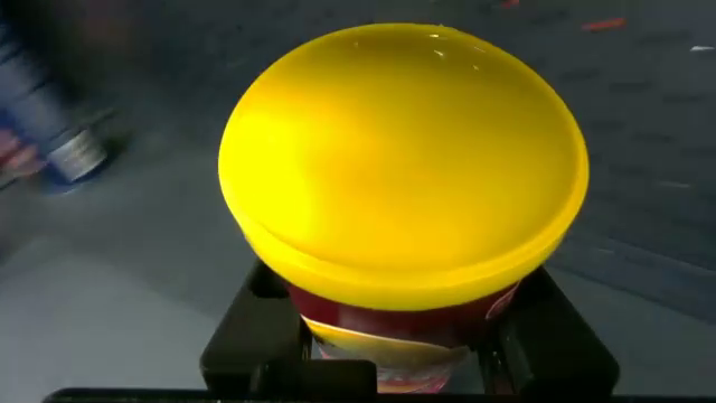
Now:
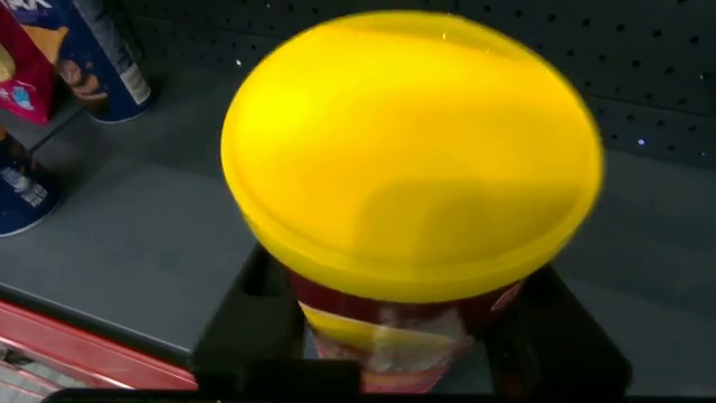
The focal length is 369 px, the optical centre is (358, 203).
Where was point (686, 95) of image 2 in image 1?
[634, 244]
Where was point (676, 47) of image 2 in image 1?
[617, 199]
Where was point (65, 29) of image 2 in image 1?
out of view
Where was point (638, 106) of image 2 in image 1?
[586, 248]
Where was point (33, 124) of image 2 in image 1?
out of view
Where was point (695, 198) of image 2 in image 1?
[652, 353]
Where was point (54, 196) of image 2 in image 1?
out of view
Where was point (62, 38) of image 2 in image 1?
out of view
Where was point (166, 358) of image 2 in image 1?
out of view
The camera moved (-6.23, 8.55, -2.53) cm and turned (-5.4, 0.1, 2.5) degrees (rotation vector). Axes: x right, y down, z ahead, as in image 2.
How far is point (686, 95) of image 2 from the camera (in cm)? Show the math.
In image 1: (634, 244)
Lens distortion: small
Corrected for the turn = (634, 244) rotated by (5.4, -0.1, -2.5) degrees = (633, 197)
Parallax in y = 197 − 95 = 102 px
Pixels from centre = 197 − 203 = -6 px
Depth = (focal length × move down − pixels from centre × move ahead) ÷ parallax = (369 × 8.55 − (-6) × (-2.53)) ÷ 102 = (3154.95 − 15.18) ÷ 102 = 3139.77 ÷ 102 = 30.8 cm
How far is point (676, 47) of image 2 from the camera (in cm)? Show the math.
In image 1: (617, 199)
Lens distortion: small
Corrected for the turn = (617, 199) rotated by (5.4, -0.1, -2.5) degrees = (617, 153)
Parallax in y = 153 − 47 = 106 px
Pixels from centre = 153 − 203 = -50 px
Depth = (focal length × move down − pixels from centre × move ahead) ÷ parallax = (369 × 8.55 − (-50) × (-2.53)) ÷ 106 = (3154.95 − 126.5) ÷ 106 = 3028.45 ÷ 106 = 28.6 cm
